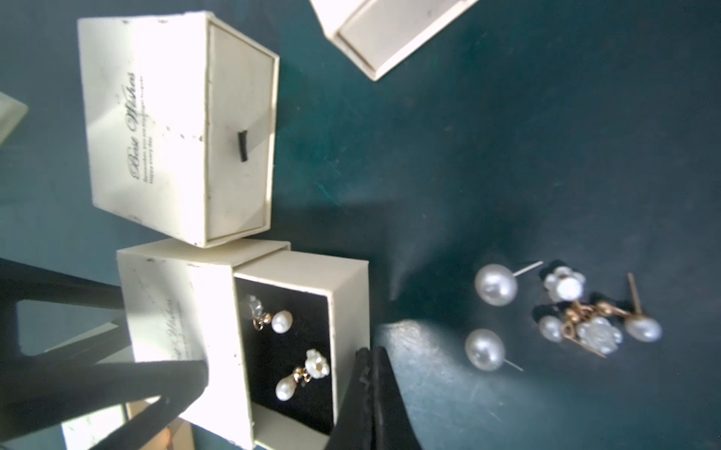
Between the spot at pixel x=354, y=222 and the spot at pixel x=566, y=268, the lens is nearest to the spot at pixel x=566, y=268.
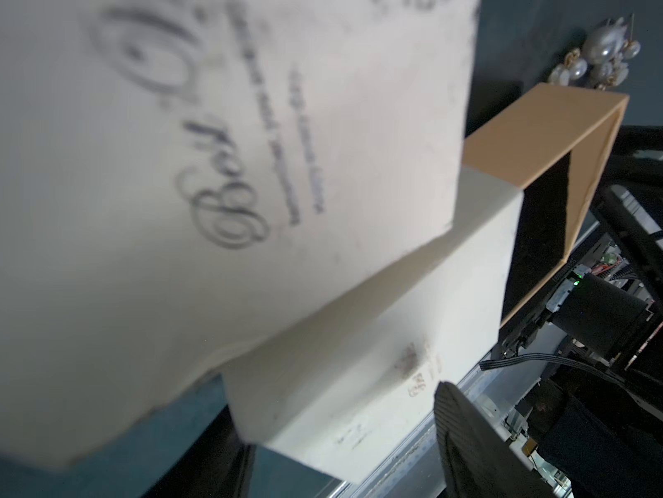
Between the spot at pixel x=572, y=84 and the spot at pixel x=407, y=470, the lens is nearest to the spot at pixel x=572, y=84.
